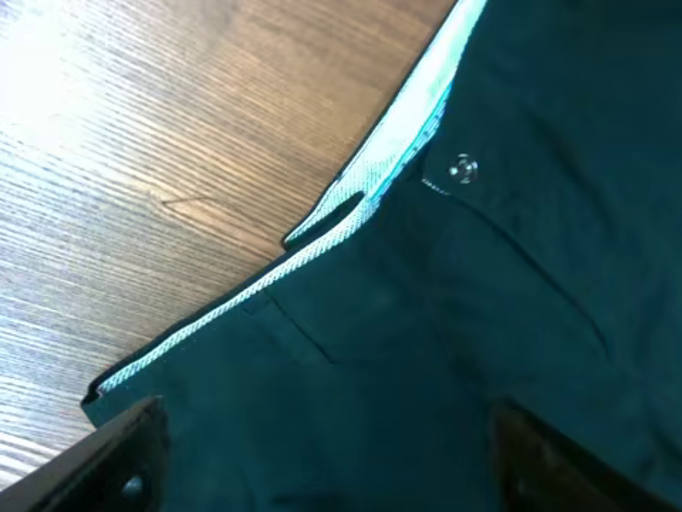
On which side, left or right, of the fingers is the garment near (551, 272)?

right

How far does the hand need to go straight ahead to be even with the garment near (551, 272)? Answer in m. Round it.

0.16 m

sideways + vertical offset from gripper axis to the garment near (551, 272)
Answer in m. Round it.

right by 0.13 m / down by 0.05 m

